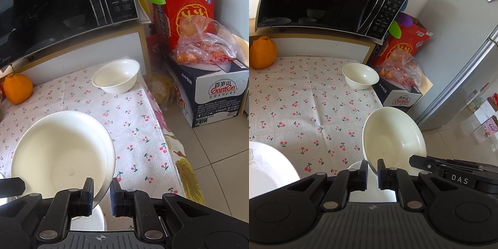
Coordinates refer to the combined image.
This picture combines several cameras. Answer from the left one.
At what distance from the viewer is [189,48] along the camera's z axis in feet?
1.809

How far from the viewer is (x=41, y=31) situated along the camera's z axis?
0.414m

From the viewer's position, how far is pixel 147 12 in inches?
19.83

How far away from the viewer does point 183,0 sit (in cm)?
49.7

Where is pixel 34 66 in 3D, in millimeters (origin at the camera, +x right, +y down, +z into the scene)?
(-288, -197, 520)

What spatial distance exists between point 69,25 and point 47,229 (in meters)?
0.501

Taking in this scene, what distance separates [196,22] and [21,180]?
671 mm

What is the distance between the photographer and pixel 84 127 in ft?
0.534

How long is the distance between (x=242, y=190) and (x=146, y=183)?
1.519ft

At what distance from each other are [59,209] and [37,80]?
0.583m

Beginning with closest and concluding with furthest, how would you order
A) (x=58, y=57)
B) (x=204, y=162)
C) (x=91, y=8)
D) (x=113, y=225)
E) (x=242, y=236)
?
1. (x=242, y=236)
2. (x=113, y=225)
3. (x=91, y=8)
4. (x=58, y=57)
5. (x=204, y=162)

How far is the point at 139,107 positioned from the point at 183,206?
29.8cm

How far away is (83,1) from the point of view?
388mm

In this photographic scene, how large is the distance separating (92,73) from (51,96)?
0.137 meters

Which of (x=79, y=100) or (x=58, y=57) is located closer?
(x=79, y=100)

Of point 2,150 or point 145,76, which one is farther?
point 145,76

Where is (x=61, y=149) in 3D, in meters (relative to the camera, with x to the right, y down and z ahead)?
(-0.065, 0.025, 0.176)

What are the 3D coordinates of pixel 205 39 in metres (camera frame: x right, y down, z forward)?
(0.277, -0.286, 0.510)

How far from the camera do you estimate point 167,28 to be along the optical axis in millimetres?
611

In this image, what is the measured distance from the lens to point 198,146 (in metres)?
0.644

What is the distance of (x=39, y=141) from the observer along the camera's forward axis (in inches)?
6.64

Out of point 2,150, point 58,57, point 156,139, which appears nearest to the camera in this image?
point 156,139

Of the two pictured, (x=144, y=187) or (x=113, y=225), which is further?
(x=144, y=187)
